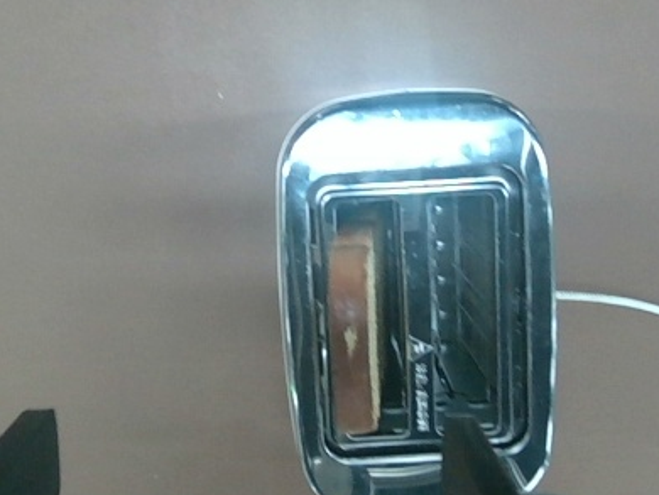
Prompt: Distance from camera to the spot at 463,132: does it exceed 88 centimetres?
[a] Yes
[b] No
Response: [b] No

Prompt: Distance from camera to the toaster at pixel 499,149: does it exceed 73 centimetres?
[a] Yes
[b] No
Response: [b] No

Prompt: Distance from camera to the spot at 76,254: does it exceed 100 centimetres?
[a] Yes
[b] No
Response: [b] No

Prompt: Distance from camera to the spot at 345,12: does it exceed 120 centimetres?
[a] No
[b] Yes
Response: [a] No

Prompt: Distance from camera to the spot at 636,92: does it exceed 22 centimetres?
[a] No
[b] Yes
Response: [b] Yes

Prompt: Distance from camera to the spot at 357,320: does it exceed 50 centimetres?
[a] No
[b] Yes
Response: [a] No

